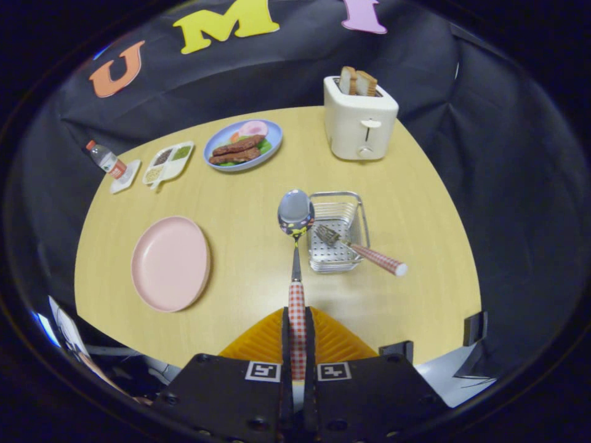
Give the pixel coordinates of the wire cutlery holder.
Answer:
[339,226]

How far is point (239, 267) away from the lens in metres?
0.327

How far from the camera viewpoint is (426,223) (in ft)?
1.054

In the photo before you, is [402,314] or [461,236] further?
[461,236]

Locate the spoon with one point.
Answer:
(296,246)

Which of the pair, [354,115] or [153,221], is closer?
[354,115]

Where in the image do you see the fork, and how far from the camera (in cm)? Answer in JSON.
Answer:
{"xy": [359, 249], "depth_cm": 21.9}

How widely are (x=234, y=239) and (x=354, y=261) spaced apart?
0.218 meters

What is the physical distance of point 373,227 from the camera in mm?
332

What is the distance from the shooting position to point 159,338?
0.259 m

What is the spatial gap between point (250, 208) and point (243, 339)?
1.038ft

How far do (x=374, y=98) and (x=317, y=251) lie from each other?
0.344m

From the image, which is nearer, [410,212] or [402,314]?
[402,314]

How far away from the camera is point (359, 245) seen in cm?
22.8

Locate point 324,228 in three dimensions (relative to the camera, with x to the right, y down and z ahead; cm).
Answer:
(4.8, 1.3, 33.0)

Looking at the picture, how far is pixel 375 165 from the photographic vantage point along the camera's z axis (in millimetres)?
399

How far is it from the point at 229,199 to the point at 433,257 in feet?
1.381

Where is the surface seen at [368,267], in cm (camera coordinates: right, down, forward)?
(11.8, 8.6, 29.9)

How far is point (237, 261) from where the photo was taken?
333 mm

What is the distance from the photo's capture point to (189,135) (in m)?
0.553
